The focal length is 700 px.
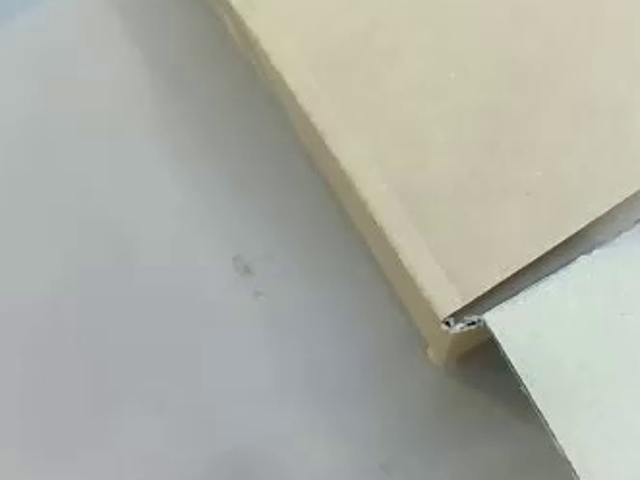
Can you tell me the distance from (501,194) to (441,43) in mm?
37

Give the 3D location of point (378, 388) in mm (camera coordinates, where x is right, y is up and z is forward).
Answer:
(21, -53, 249)

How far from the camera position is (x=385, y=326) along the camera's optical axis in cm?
25.4

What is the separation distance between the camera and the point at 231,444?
250 millimetres

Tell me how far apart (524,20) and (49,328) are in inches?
8.54

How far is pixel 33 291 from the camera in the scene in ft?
0.91

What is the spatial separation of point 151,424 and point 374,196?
151mm

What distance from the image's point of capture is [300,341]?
0.26m

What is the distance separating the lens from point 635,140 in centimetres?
13.5

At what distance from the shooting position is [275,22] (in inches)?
6.52

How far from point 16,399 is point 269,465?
111mm

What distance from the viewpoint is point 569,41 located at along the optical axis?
14.2cm

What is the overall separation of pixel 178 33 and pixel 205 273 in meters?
0.11

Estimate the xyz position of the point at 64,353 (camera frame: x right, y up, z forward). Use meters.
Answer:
(-0.103, -0.044, 0.268)

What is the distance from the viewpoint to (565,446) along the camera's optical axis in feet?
0.43

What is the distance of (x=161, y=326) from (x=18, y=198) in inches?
3.59

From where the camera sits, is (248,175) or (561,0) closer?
(561,0)

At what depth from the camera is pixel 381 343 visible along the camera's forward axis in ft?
0.83

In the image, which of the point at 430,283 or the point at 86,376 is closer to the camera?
the point at 430,283

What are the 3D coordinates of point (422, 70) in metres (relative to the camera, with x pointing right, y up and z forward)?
(0.023, 0.038, 0.152)

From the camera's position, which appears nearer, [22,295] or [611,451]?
[611,451]
